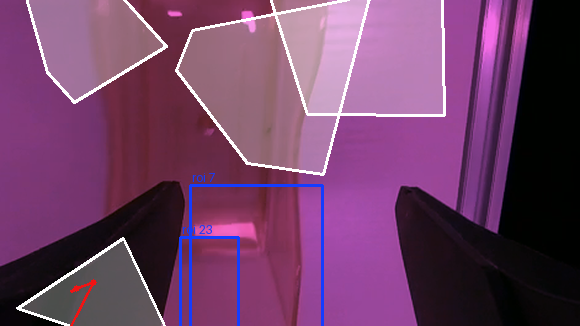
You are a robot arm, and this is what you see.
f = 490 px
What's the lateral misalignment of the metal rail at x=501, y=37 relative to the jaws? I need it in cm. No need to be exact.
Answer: right by 11 cm
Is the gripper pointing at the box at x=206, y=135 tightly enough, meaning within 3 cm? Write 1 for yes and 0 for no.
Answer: 0
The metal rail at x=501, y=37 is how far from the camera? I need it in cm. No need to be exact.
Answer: 25 cm
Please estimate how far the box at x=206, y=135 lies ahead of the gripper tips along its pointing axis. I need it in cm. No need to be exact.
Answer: 7 cm
